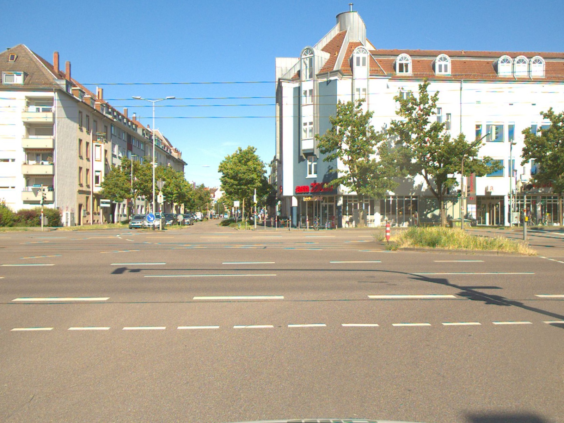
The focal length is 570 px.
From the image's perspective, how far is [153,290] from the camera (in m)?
10.7

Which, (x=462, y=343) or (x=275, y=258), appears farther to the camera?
(x=275, y=258)

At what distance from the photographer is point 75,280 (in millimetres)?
12255

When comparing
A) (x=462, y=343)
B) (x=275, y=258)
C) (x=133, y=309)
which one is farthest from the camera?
(x=275, y=258)

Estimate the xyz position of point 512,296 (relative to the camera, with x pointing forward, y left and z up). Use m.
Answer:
(9.55, -3.92, -1.39)

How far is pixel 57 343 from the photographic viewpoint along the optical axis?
6.68 m

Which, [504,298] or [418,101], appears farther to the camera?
[418,101]

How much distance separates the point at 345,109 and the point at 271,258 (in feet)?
96.9

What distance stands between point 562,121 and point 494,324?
41.3 meters

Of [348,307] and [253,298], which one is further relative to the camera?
[253,298]

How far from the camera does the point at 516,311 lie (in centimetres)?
828

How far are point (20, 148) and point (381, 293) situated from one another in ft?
195

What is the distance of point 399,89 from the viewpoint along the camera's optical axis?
55.2 meters

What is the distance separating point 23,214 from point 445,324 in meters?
55.6

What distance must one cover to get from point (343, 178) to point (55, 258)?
100 ft

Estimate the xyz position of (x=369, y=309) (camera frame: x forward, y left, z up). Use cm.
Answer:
(852, -131, -140)

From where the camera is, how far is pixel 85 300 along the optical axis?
9.63 metres

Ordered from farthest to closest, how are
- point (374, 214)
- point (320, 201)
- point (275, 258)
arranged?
point (320, 201)
point (374, 214)
point (275, 258)

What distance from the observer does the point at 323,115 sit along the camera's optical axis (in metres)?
53.7

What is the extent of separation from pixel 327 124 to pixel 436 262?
39033mm

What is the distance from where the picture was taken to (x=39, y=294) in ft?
34.5

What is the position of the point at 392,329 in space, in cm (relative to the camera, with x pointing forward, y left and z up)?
(723, -141, -144)

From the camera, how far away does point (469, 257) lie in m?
16.8
